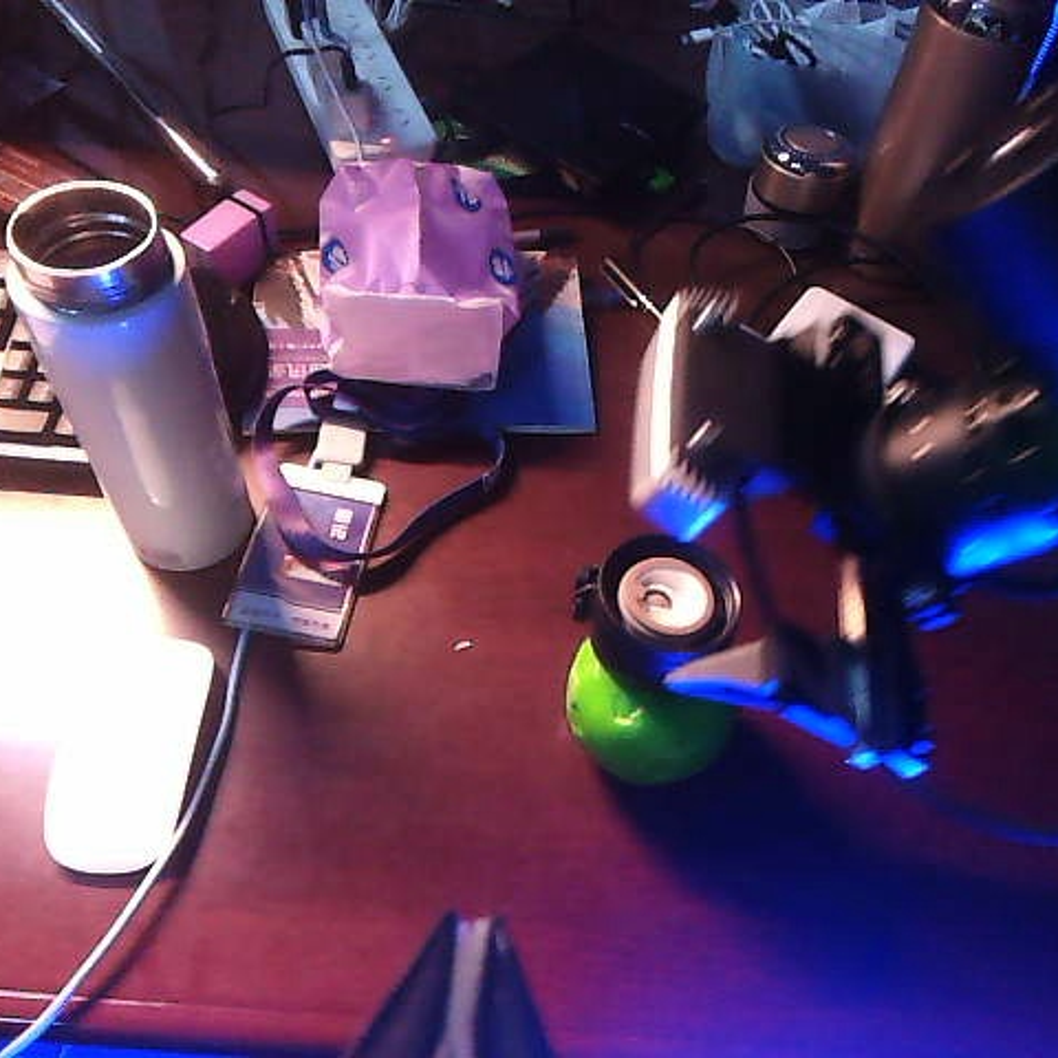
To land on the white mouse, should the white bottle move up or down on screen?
down
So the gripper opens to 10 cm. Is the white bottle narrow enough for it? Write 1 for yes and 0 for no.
1
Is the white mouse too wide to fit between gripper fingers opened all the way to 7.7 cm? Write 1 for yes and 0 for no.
0
